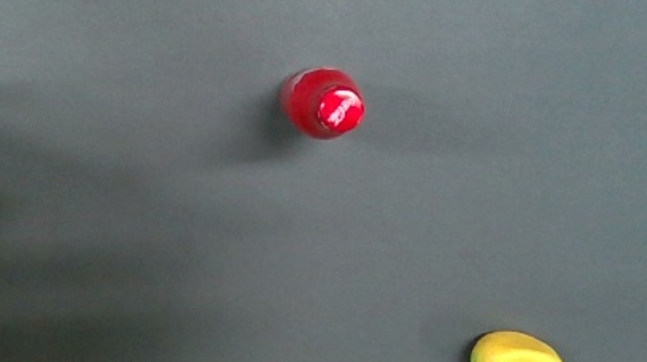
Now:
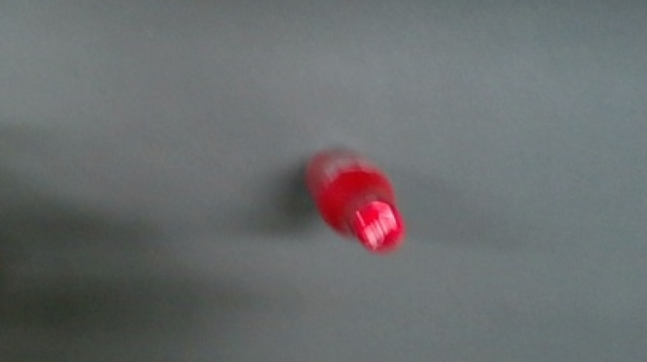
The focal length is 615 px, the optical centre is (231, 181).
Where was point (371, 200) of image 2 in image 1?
[332, 87]
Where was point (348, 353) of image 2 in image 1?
[341, 270]
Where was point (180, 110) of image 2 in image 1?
[154, 50]
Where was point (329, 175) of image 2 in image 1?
[297, 83]
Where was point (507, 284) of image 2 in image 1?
[486, 187]
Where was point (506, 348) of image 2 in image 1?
[491, 250]
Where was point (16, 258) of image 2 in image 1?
[12, 213]
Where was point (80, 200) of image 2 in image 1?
[68, 148]
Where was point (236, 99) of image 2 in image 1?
[206, 34]
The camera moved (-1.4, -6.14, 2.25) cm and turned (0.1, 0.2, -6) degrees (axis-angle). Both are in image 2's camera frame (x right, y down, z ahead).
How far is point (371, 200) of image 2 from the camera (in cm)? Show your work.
Match in image 1: (332, 87)
Lens distortion: small
Corrected for the turn = (332, 87) rotated by (-0.1, -0.2, 6) degrees = (339, 99)
Shift in y = 99 − 200 = -101 px
Pixels from centre = 99 − 181 = -82 px
Depth = (focal length × move down − pixels from centre × move ahead) ÷ shift = (615 × (-6.14) − (-82) × 2.25) ÷ (-101) = (-3776.1 − (-184.5)) ÷ (-101) = -3591.6 ÷ (-101) = 35.6 cm
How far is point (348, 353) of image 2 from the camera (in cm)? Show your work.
Match in image 1: (341, 270)
Lens distortion: small
Corrected for the turn = (341, 270) rotated by (-0.1, -0.2, 6) degrees = (329, 282)
Shift in y = 282 − 353 = -71 px
Pixels from centre = 282 − 181 = 101 px
Depth = (focal length × move down − pixels from centre × move ahead) ÷ shift = (615 × (-6.14) − 101 × 2.25) ÷ (-71) = (-3776.1 − 227.25) ÷ (-71) = -4003.35 ÷ (-71) = 56.4 cm
